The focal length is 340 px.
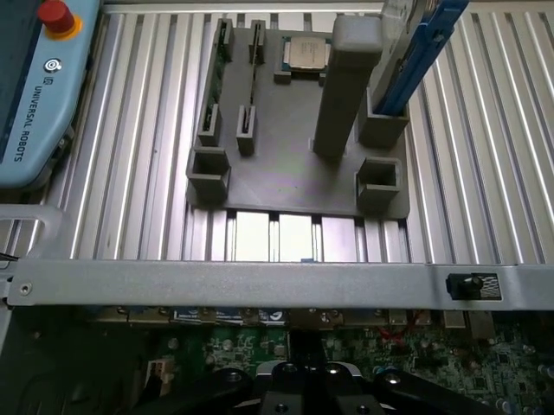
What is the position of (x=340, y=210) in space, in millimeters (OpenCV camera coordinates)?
(59, -1, 315)

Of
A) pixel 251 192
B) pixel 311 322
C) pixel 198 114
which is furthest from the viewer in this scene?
pixel 198 114

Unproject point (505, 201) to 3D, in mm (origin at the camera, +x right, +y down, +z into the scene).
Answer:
(219, -9, 323)

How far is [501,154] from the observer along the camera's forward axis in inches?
13.47

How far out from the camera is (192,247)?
1.000ft

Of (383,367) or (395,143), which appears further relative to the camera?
(395,143)

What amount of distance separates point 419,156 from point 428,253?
10.1cm

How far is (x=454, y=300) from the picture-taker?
124mm

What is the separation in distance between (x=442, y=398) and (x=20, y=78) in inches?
16.42

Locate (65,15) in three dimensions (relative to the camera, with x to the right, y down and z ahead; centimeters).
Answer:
(-21.0, -19.6, 33.5)

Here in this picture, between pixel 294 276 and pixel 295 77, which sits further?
pixel 295 77

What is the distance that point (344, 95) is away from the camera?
0.816 ft

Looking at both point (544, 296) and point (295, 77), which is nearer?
point (544, 296)

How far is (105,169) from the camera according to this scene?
334 mm

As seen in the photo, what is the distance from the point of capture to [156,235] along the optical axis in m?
0.309

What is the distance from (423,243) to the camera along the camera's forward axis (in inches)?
12.16

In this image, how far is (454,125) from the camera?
1.163 feet

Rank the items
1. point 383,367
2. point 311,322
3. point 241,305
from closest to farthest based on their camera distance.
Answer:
point 241,305 < point 311,322 < point 383,367

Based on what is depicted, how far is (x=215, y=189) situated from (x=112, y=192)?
0.107 meters

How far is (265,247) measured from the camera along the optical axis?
0.305 m

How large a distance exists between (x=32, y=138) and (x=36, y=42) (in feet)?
0.407

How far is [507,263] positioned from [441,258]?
5.8 cm

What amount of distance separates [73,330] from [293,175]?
22.1 cm
